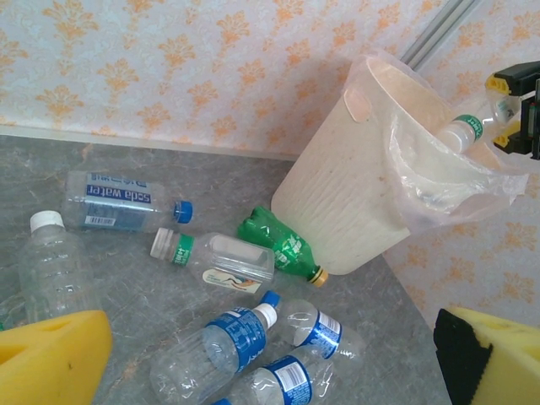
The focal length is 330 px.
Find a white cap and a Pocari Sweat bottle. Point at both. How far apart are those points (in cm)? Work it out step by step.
White cap: pixel (42, 218), depth: about 35.4 cm
Pocari Sweat bottle: pixel (194, 369), depth: about 32.3 cm
Gap in the image plane: about 22.4 cm
Depth gap = 35.4 - 32.3 = 3.1 cm
Distance = sqrt(gap in the image plane^2 + depth gap^2) = sqrt(22.4^2 + 3.1^2) = 22.6 cm
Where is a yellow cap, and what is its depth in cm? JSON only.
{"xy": [319, 278], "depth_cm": 52.6}
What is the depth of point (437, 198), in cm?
42.9
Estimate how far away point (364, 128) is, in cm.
44.2
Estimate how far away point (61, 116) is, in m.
0.50
